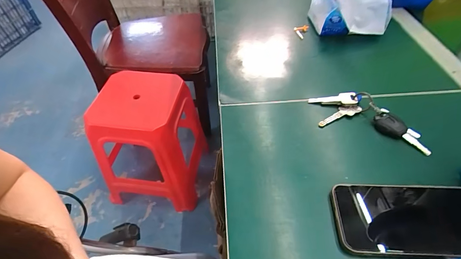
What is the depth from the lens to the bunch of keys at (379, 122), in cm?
39.7
